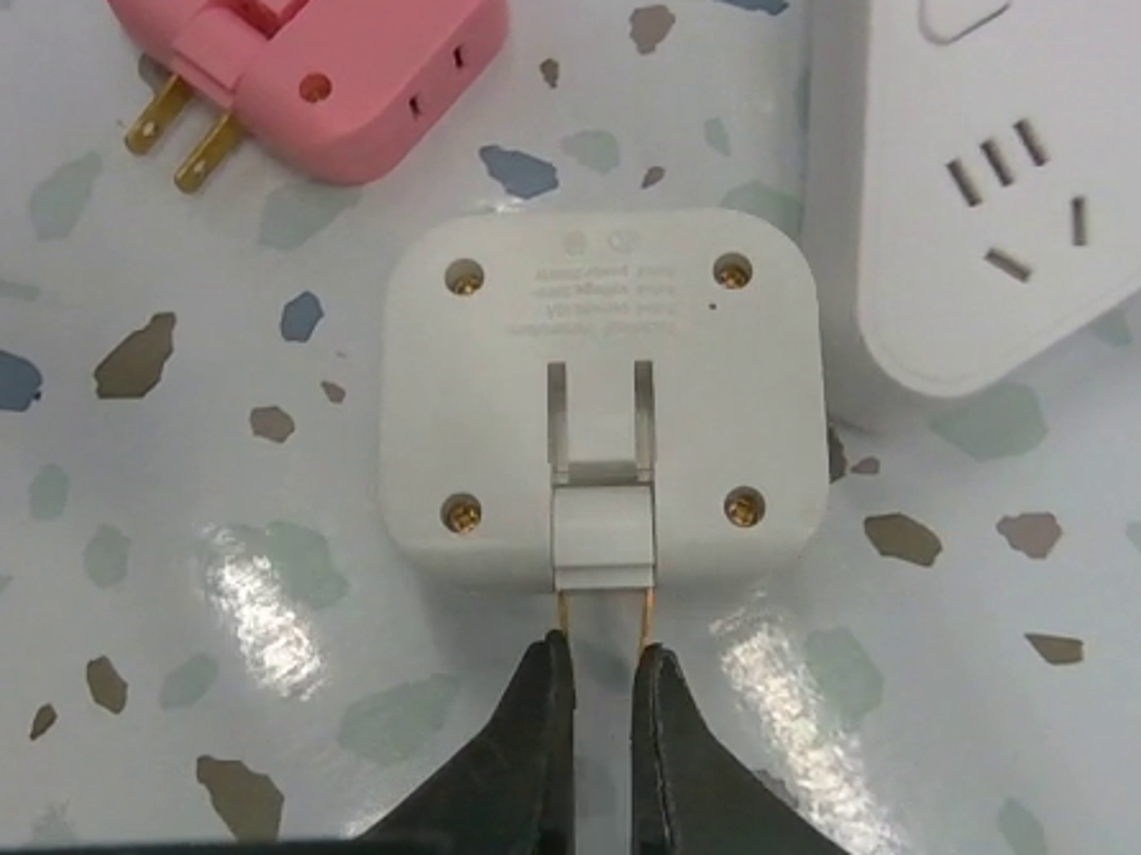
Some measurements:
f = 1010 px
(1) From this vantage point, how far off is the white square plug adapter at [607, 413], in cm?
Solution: 14.4 cm
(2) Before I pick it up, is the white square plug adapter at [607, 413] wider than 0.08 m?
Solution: no
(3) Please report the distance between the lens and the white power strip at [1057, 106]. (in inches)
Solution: 6.0 in
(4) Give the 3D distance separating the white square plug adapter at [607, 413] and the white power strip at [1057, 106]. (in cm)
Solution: 8.5 cm
